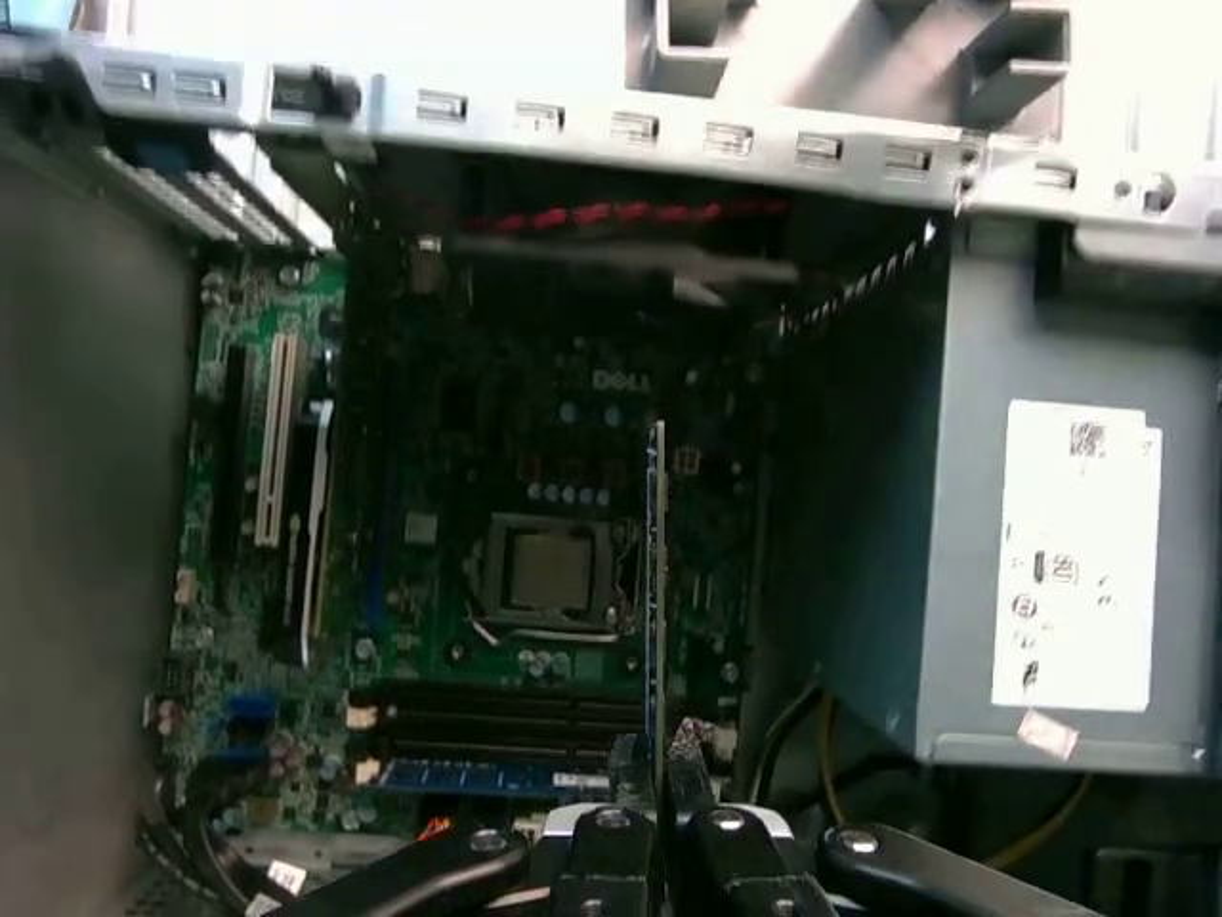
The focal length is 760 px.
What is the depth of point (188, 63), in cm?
16.7
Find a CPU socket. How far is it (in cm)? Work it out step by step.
Position in the image: (548, 564)
Endpoints: (483, 567), (612, 579)
Apparent span = sqrt((612 - 483)^2 + (579 - 567)^2) = 130 px
Physical span: about 5.5 cm
Distance from the camera = focal length * physical span / apparent span = 760 * 5.5 / 130 = 32.2 cm
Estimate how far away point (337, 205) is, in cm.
25.1
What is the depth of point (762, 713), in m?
0.34
